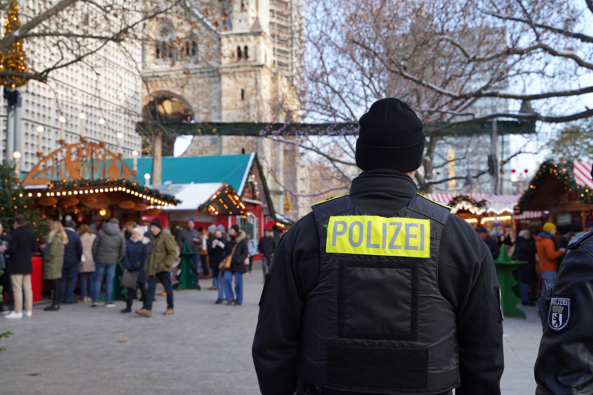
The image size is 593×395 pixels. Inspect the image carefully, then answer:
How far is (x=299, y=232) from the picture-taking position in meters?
2.43

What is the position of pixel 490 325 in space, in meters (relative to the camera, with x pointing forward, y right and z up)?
(2.32, 0.76, -0.50)

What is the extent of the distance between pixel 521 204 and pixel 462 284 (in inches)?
581

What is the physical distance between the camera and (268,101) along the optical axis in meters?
35.2

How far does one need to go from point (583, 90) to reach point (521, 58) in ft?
8.56

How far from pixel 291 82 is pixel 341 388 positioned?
23862 millimetres

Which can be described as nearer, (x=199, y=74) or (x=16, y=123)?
(x=16, y=123)

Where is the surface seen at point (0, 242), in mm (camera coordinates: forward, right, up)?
(11383, -5670, -861)

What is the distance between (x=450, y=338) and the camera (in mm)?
2312

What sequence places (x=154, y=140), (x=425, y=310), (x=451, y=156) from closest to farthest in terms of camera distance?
(x=425, y=310) → (x=154, y=140) → (x=451, y=156)

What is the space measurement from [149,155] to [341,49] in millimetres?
33103

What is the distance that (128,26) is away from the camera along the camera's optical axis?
9.70 m

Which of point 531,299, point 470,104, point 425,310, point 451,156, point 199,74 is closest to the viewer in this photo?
point 425,310

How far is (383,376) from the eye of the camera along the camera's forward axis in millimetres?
2219

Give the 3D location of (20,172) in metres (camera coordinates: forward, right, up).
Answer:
(19.77, -9.18, 0.84)

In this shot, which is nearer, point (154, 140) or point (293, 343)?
point (293, 343)

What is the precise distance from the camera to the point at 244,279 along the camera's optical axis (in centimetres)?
2112

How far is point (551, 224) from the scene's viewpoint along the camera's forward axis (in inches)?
461

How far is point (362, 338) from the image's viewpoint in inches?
88.5

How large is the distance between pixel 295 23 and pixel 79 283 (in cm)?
4103

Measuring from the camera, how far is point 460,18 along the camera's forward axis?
622 inches

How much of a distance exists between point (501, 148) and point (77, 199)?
75.9 feet

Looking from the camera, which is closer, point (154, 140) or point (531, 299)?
point (531, 299)
